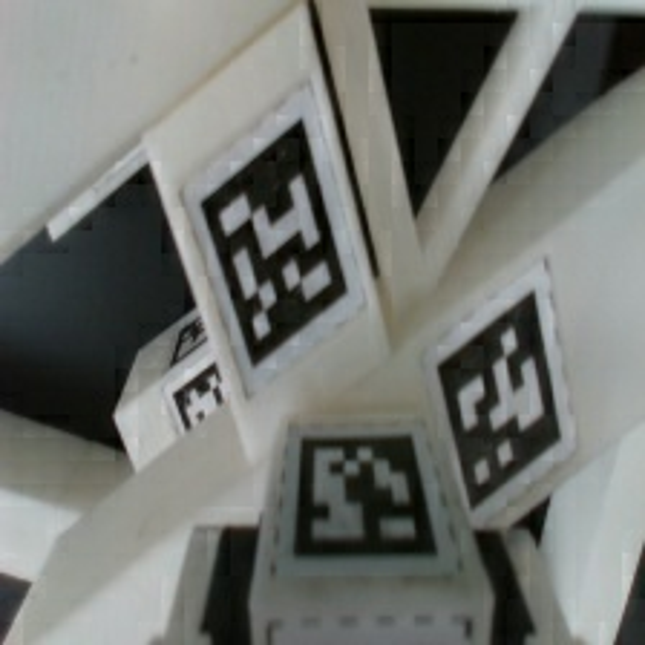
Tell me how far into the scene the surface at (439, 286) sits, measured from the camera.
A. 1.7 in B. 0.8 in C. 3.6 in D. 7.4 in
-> C
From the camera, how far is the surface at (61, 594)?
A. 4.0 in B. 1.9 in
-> A
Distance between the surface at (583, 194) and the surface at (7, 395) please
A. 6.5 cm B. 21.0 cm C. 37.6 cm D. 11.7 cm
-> B
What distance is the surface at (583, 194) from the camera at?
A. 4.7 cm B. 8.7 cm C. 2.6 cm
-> B
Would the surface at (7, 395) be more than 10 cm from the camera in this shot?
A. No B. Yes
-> B
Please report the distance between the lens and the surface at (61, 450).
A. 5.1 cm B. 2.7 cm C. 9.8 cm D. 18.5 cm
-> D
